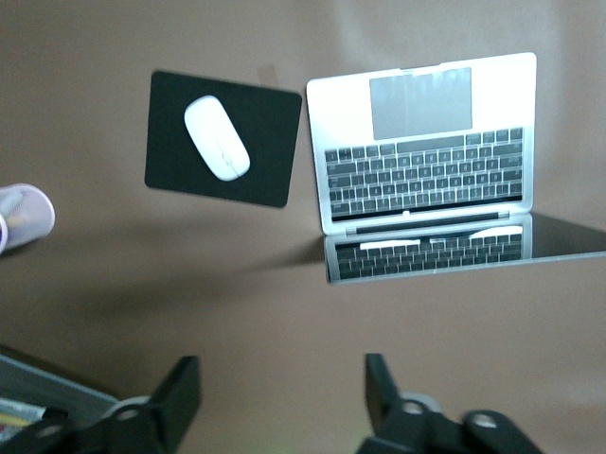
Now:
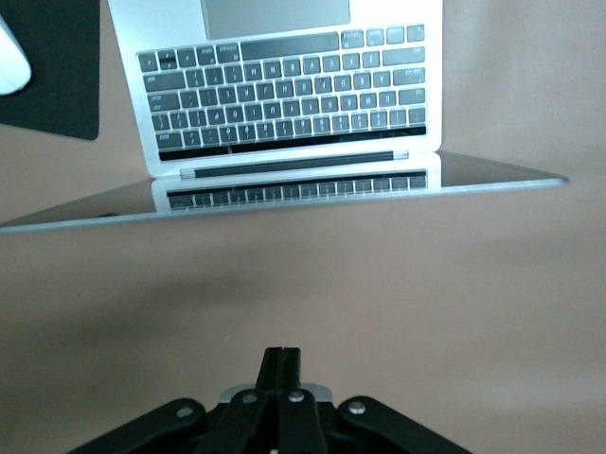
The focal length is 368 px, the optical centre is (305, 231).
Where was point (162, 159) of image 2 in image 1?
[333, 221]
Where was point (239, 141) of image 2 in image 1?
[390, 208]
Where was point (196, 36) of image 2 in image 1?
[367, 138]
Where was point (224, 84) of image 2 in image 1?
[383, 170]
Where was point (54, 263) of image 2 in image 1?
[241, 297]
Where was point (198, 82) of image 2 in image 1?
[365, 168]
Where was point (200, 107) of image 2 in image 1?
[364, 185]
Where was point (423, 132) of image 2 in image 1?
[520, 199]
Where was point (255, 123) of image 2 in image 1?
[402, 196]
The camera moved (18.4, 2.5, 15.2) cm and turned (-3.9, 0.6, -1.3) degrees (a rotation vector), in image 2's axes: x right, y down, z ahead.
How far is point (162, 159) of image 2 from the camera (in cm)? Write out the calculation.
Same point in image 1: (333, 221)
Lens distortion: small
Without the rotation = (333, 221) rotated by (3.9, -0.6, 1.3) degrees = (330, 196)
Shift in x = 330 − 162 = 168 px
Pixels from centre = 330 − 305 = 25 px
Depth = (focal length × move right − pixels from centre × move ahead) / shift = (368 × 18.4 − 25 × 15.2) / 168 = (6771.2 − 380) / 168 = 6391.2 / 168 = 38.0 cm
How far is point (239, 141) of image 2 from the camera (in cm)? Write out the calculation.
Same point in image 1: (390, 208)
Lens distortion: small
Without the rotation = (390, 208) rotated by (3.9, -0.6, 1.3) degrees = (387, 185)
Shift in x = 387 − 239 = 148 px
Pixels from centre = 387 − 305 = 82 px
Depth = (focal length × move right − pixels from centre × move ahead) / shift = (368 × 18.4 − 82 × 15.2) / 148 = (6771.2 − 1246.4) / 148 = 5524.8 / 148 = 37.3 cm
